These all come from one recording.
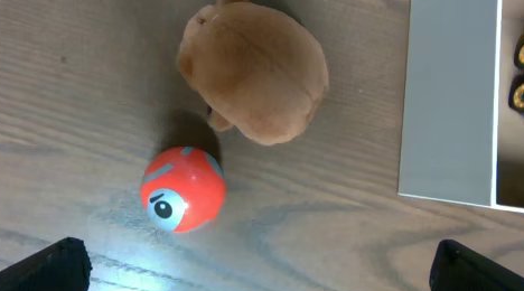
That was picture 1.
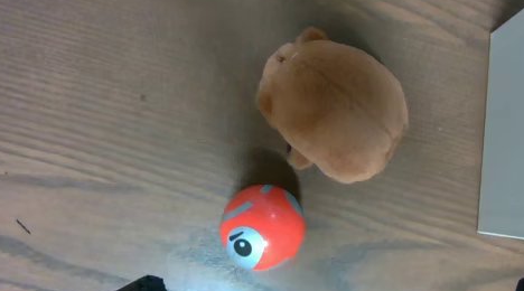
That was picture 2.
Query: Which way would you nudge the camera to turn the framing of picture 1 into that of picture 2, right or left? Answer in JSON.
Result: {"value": "left"}
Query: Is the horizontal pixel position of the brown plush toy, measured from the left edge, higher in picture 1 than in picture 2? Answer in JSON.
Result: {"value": "no"}
